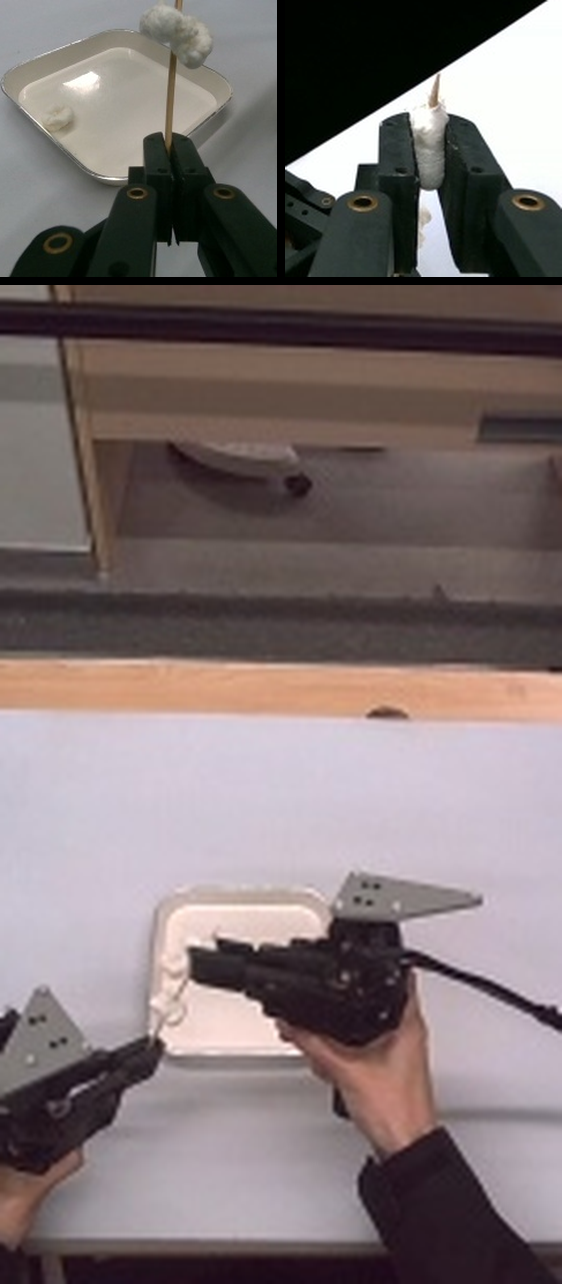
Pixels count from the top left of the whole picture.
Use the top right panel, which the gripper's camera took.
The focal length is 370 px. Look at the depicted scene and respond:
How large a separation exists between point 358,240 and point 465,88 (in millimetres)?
399

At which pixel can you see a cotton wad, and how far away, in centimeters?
[428,143], 10.2 centimeters

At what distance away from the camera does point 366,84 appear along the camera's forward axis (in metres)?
1.18

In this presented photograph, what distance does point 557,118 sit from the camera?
32.2cm

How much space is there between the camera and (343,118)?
1.19 meters

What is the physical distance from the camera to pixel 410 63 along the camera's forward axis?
3.983 feet

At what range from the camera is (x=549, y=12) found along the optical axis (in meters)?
0.52

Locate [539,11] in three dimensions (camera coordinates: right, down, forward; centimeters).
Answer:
(16.9, -18.7, 54.1)

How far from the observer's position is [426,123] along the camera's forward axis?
0.343 feet

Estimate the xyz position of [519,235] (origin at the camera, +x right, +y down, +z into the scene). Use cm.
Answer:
(1.6, 1.6, 6.3)

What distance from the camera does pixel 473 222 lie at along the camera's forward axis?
82mm

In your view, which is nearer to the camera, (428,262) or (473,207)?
(473,207)

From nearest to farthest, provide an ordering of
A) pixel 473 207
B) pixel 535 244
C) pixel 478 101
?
pixel 535 244, pixel 473 207, pixel 478 101

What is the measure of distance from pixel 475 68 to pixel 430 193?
0.739 ft

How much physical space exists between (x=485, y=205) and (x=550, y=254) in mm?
23

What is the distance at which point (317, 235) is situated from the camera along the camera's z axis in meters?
0.18

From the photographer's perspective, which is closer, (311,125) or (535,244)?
(535,244)

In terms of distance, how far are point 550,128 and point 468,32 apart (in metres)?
1.01
